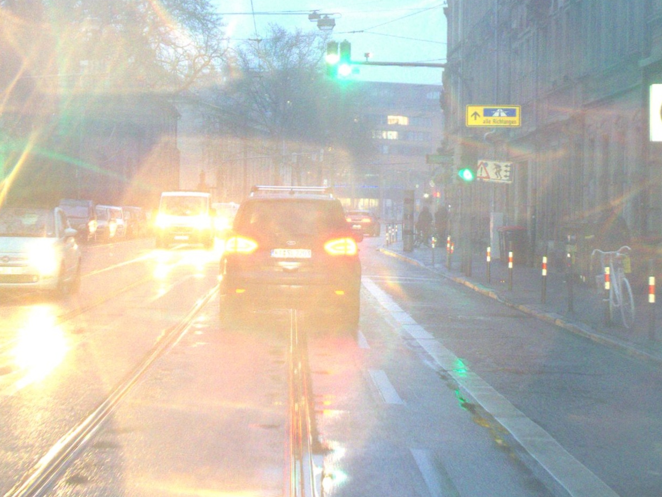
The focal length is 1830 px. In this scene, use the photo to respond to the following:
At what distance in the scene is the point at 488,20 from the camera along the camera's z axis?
4496 centimetres

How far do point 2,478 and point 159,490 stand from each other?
880 millimetres

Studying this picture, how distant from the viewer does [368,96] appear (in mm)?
45310

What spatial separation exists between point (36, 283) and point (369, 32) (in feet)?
58.4

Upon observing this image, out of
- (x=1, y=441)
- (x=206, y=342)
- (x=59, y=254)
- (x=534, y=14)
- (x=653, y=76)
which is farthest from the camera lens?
(x=534, y=14)

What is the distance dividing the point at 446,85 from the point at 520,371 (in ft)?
23.7

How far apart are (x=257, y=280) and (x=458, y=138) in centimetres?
2293

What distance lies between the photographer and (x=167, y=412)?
13637 millimetres

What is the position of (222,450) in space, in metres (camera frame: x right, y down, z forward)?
(-0.68, 1.25, 11.44)

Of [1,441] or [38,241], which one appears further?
[38,241]

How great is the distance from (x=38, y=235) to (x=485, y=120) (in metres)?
18.4

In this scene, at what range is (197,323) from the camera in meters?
22.9

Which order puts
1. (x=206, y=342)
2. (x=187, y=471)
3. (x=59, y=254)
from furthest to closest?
1. (x=59, y=254)
2. (x=206, y=342)
3. (x=187, y=471)

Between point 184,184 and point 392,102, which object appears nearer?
point 184,184

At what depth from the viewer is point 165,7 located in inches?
2475

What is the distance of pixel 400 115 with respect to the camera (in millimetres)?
45284

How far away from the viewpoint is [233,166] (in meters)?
22.8

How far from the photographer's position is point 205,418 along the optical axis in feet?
43.8

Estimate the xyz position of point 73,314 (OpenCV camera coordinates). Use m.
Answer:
(-4.07, 1.03, 28.90)

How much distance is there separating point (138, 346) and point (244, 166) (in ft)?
12.3

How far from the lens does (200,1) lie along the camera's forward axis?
62791mm

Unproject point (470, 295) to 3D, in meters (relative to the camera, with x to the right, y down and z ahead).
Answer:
(3.43, 1.16, 45.27)

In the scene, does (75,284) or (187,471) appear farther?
(75,284)
